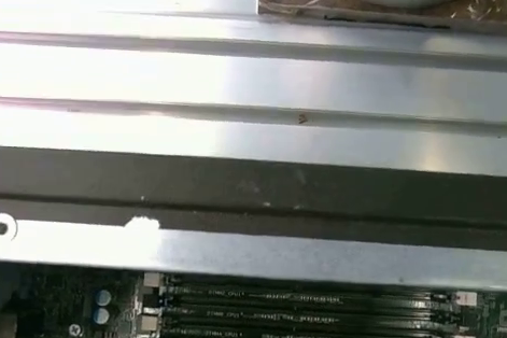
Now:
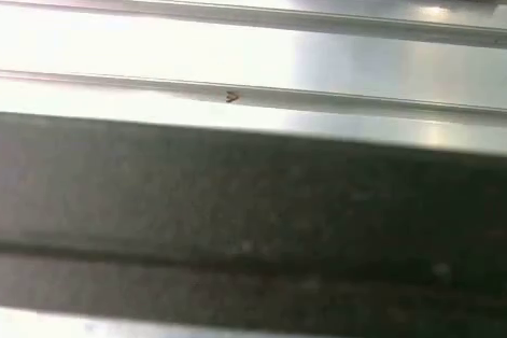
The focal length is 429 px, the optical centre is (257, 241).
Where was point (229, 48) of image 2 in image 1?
[302, 79]
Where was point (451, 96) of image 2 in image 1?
[486, 114]
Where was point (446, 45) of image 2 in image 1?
[480, 72]
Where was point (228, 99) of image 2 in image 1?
[300, 121]
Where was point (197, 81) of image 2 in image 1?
[276, 107]
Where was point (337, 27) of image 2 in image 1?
[390, 59]
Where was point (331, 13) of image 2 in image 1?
[384, 48]
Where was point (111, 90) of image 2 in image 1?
[204, 116]
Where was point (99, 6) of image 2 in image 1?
[192, 47]
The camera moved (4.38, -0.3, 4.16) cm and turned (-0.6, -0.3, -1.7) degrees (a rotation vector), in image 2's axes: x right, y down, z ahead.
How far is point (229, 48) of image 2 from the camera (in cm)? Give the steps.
Same point in image 1: (302, 79)
Lens distortion: small
Without the rotation = (302, 79) rotated by (0.6, 0.3, 1.7) degrees = (309, 75)
Shift in x = 309 − 229 = 80 px
Pixels from centre = 309 − 257 = 52 px
Depth = (focal length × move right − pixels from centre × move ahead) ÷ shift = (429 × 4.38 − 52 × 4.16) ÷ 80 = (1879.02 − 216.32) ÷ 80 = 1662.7 ÷ 80 = 20.8 cm
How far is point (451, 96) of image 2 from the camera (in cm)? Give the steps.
Same point in image 1: (486, 114)
Lens distortion: small
Without the rotation = (486, 114) rotated by (0.6, 0.3, 1.7) degrees = (493, 116)
Shift in x = 493 − 451 = 42 px
Pixels from centre = 493 − 257 = 236 px
Depth = (focal length × move right − pixels from centre × move ahead) ÷ shift = (429 × 4.38 − 236 × 4.16) ÷ 42 = (1879.02 − 981.76) ÷ 42 = 897.26 ÷ 42 = 21.4 cm
